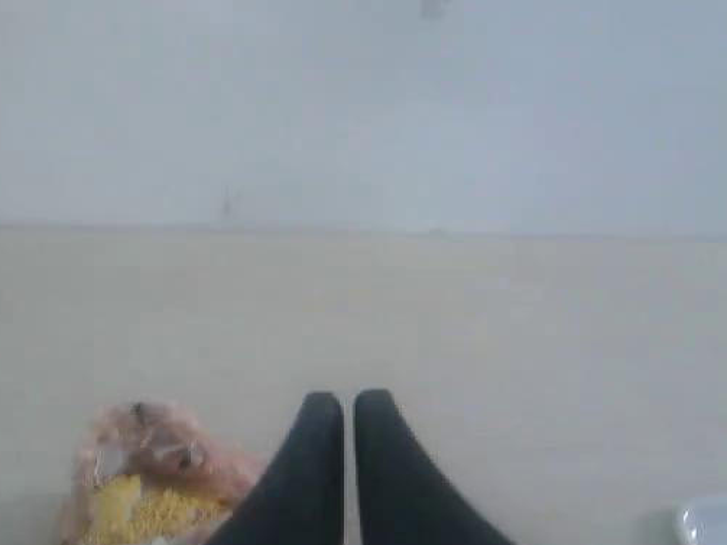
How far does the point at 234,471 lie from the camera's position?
38.2 centimetres

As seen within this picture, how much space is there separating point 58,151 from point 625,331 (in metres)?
0.52

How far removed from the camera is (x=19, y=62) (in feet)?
1.62

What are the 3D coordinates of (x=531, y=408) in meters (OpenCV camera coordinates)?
(0.133, 0.107, 0.571)

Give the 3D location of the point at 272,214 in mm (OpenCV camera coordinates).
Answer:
(-83, -53, 642)

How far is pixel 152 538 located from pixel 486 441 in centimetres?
27.8

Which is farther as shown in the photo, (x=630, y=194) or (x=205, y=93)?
(x=630, y=194)

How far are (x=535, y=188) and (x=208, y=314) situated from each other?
1.101 feet

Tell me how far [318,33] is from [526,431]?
0.34 meters

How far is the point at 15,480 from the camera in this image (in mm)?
430

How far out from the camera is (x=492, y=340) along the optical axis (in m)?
0.62

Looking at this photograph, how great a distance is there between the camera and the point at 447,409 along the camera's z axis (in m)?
0.55

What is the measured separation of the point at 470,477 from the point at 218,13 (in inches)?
14.75

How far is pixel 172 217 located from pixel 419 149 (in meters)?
0.23

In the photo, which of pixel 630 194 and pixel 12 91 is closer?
pixel 12 91

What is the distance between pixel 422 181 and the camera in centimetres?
65.1

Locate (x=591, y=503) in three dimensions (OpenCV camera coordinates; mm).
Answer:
(161, 163, 513)

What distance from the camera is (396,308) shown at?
62.3 cm

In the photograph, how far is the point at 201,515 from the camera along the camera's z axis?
0.35m

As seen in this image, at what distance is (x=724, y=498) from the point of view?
0.54 metres
